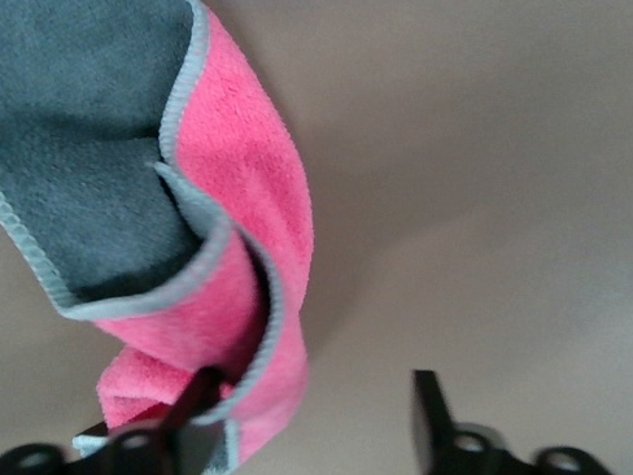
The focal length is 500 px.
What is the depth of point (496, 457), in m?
0.109
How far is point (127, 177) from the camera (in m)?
0.166
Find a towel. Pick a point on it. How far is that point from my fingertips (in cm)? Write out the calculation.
Where the fingertips would meet: at (320, 393), depth ≈ 16.4 cm
Towel: at (132, 156), depth ≈ 16.8 cm
Forward = object depth - fingertip depth = 16.8 - 16.4 = 0.4 cm
Right of the fingertips ≈ -6.3 cm
Down from the fingertips ≈ -7.8 cm
Straight-line distance = √(forward² + right² + down²) = √(0.4² + (-6.3)² + (-7.8)²) = 10.0 cm
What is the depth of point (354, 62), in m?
0.191
